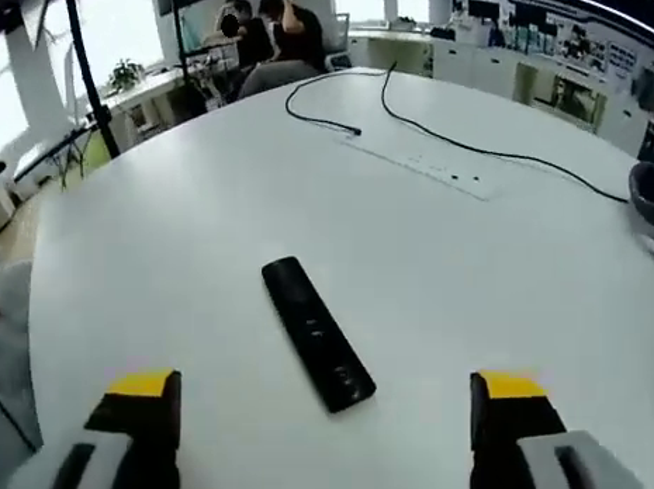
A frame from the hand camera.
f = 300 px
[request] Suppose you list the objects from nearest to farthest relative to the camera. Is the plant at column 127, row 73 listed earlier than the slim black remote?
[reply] no
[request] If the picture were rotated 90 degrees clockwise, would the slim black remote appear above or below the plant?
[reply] below
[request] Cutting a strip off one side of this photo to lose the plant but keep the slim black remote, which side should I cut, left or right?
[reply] left
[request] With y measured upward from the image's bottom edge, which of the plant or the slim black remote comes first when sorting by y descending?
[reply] the plant
